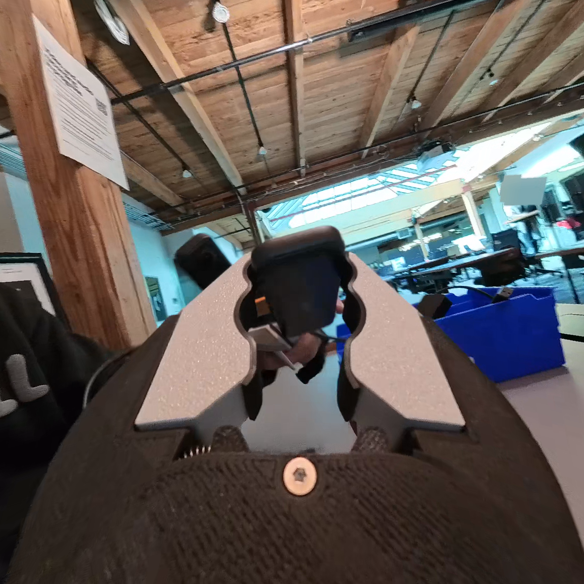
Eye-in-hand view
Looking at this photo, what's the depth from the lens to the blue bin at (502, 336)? 36 centimetres
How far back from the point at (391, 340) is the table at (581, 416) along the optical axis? 18 centimetres
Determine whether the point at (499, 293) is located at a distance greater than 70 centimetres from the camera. nope
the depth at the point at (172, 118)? 339 centimetres
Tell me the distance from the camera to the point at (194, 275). 30 centimetres
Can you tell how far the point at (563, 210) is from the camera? 227 centimetres
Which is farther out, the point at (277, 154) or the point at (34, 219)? the point at (277, 154)
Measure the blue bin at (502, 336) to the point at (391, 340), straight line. 37 centimetres
